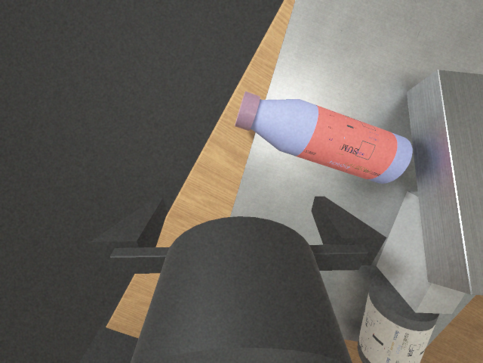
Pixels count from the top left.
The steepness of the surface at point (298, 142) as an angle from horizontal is 23 degrees.
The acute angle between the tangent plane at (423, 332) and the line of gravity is 86 degrees.
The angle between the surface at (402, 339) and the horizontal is 27 degrees.
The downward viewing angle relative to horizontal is 68 degrees.
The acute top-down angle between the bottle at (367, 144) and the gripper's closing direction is 18 degrees.
